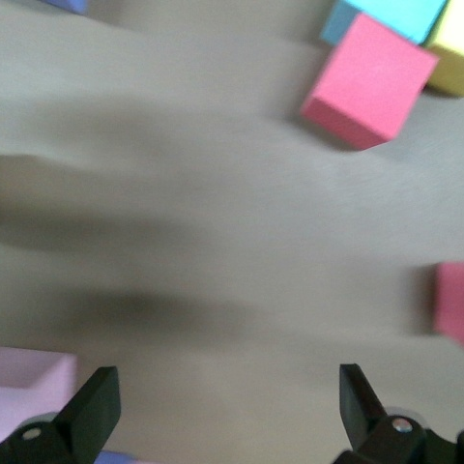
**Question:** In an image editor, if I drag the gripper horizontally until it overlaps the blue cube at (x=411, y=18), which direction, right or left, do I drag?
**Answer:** right

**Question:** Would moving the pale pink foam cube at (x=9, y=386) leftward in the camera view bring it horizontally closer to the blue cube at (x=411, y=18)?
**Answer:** no

